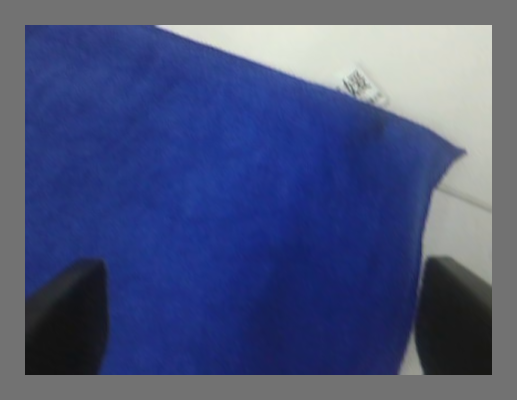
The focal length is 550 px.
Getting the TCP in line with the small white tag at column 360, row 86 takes 4.9 cm right and 1.1 cm up.
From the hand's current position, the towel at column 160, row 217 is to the left.
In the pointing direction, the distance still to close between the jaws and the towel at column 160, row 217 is 11.4 cm.
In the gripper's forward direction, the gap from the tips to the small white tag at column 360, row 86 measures 14.7 cm.
